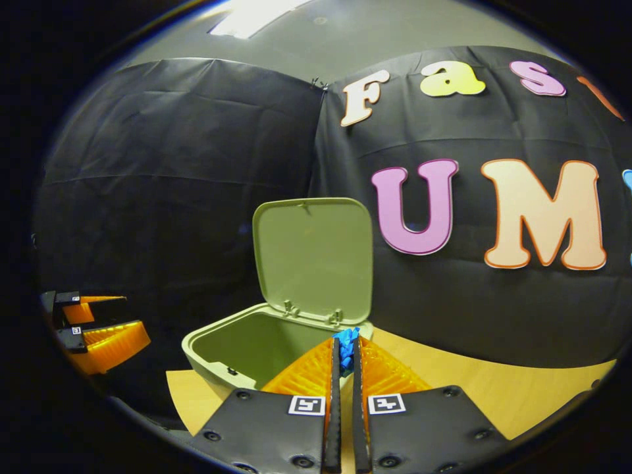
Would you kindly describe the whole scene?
This is a wide, round view of a light wooden table in front of black sheeting decorated with large colourful letters. A green container with a raised lid stands on the table, near black and orange gripper fingers and a small bright blue item. Another orange and black gripper is visible at the left.

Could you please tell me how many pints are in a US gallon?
8 pints

Which one is closer to the lens, the bin at x=235, y=349 or the point at x=416, y=268, in this image?
the bin at x=235, y=349

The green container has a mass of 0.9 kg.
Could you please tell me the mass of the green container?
0.9 kg

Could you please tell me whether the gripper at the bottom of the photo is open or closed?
It looks closed, with its fingers pinched together.

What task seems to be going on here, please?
Possibly putting something into a container.

